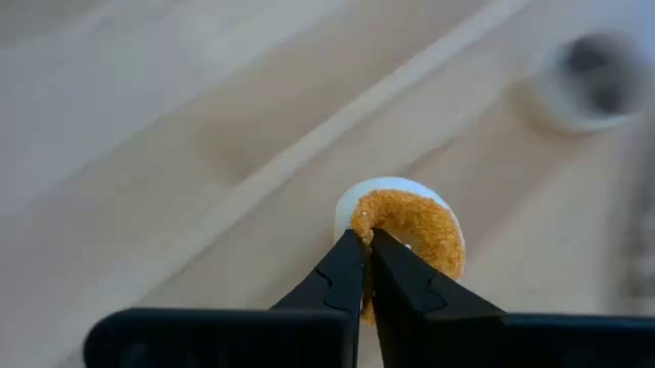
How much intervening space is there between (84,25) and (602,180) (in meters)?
0.28

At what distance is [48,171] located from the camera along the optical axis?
0.14 metres

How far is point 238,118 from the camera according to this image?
6.37 inches

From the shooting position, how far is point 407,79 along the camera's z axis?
0.597ft

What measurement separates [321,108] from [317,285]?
0.393 ft

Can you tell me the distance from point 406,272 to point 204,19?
0.17 meters

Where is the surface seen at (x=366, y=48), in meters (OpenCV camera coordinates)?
(0.020, -0.077, 0.183)

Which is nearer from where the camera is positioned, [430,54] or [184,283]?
[184,283]

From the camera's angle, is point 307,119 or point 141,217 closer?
point 141,217

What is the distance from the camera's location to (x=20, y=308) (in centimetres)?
12.9

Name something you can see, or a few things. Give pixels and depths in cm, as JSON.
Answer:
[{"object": "orange-iced donut", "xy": [415, 227], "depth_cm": 11.4}]

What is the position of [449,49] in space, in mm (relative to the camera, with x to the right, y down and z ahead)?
(70, -81, 192)

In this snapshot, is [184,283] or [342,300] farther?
[184,283]

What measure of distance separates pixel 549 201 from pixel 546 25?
11.8 centimetres

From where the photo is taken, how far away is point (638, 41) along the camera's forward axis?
0.711 ft

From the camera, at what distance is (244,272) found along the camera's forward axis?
0.475 ft

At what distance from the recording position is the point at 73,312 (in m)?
0.13

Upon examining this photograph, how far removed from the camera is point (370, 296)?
92 millimetres
